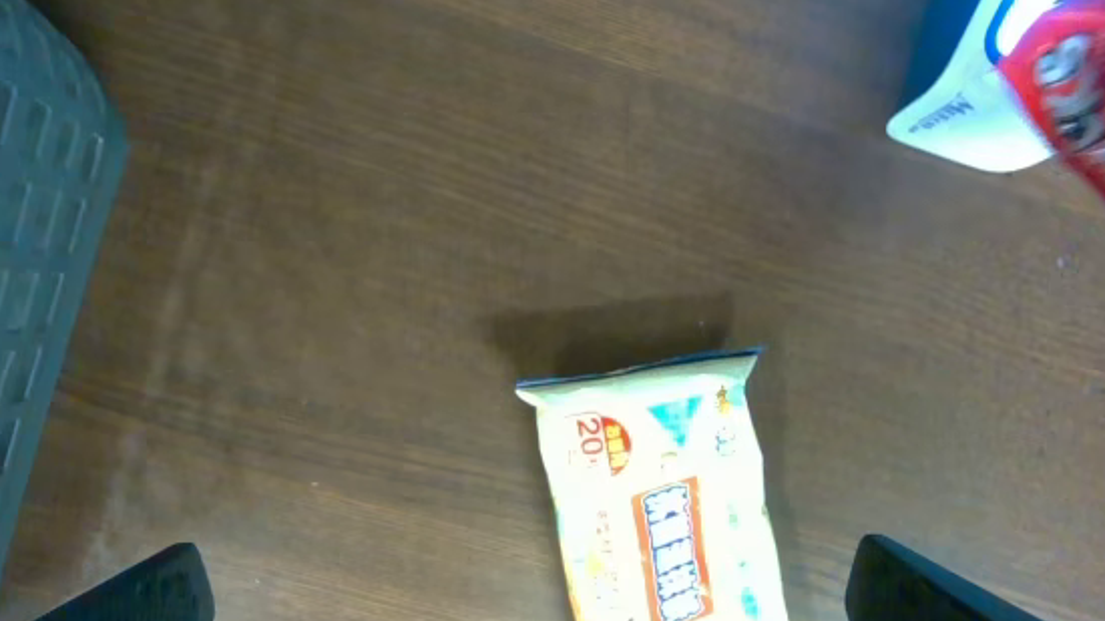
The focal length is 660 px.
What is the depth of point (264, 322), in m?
0.365
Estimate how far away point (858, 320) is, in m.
0.396
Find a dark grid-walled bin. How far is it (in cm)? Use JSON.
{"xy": [7, 137], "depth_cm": 24.0}
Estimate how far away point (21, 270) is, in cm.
27.3
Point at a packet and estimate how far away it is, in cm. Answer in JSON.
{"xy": [645, 435], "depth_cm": 34.7}
